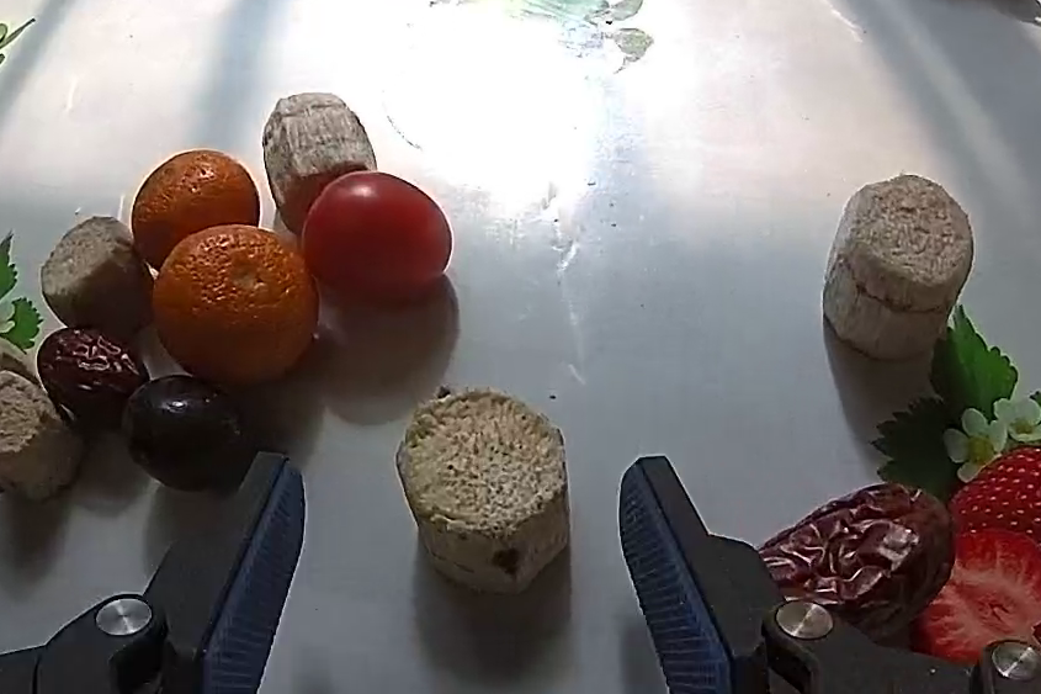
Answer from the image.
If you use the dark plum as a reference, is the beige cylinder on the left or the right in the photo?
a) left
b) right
b)
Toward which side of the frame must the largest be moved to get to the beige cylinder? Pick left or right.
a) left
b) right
b)
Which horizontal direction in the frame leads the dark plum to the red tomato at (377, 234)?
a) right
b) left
a)
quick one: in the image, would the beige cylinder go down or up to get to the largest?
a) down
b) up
b)
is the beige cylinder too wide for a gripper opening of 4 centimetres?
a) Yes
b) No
b)
